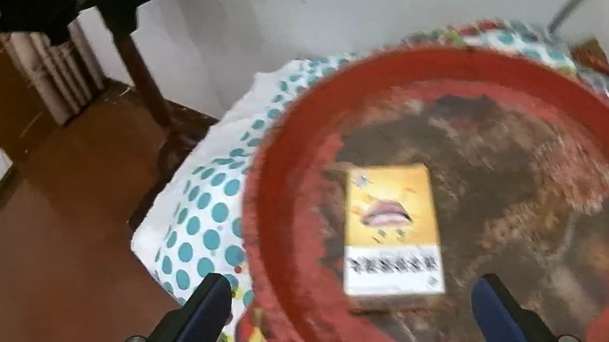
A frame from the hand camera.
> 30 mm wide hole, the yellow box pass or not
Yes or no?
No.
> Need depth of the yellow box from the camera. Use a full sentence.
Judging by eye, the yellow box is 177 mm from the camera.
